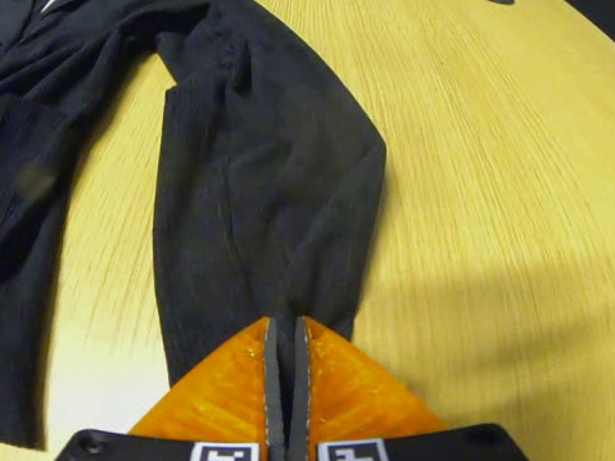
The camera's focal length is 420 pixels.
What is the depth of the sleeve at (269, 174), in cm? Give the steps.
Physical size ≈ 10.3 cm
Opposite edges: (160, 173), (383, 176)
Size in the image = √((383 - 160)² + (176 - 173)²) = 223 px
Distance from the camera = focal length × physical size / size in the image = 420 × 10.3 / 223 = 19.4 cm
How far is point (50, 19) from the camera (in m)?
0.339
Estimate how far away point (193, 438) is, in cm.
7.6
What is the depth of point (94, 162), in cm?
21.3
